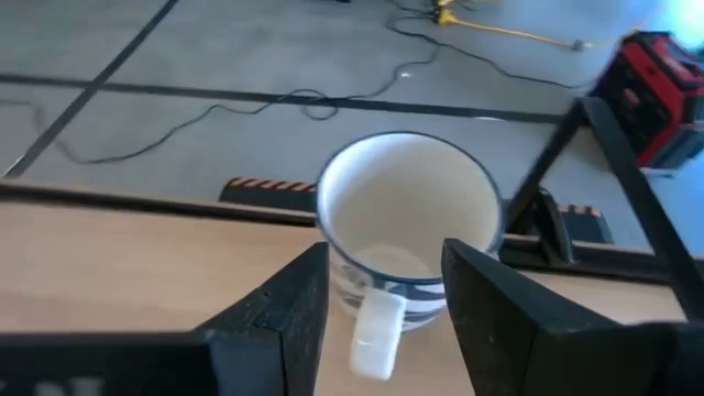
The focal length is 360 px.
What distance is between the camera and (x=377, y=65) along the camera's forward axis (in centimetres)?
192.8

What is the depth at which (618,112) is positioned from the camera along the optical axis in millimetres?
1524

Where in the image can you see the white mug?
(407,209)

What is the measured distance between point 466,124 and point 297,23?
1285 mm

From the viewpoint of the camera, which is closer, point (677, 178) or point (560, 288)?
point (560, 288)

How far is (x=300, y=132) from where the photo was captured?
1.602 meters

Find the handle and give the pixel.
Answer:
(376, 329)

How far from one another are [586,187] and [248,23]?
2.061 meters

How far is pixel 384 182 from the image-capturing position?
0.192 meters

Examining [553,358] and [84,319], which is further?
[84,319]

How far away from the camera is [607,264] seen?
0.294 meters

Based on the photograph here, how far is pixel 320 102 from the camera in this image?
1735 mm

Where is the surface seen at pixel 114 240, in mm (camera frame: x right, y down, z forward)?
(-181, 32, 271)

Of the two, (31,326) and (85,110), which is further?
(85,110)

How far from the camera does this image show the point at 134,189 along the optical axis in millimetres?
1393

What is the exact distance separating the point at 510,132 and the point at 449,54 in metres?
0.658

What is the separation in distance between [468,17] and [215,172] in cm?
185.1

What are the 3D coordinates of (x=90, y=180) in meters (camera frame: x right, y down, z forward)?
(-1.047, -0.070, 1.421)

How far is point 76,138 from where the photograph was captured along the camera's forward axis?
157.5 centimetres
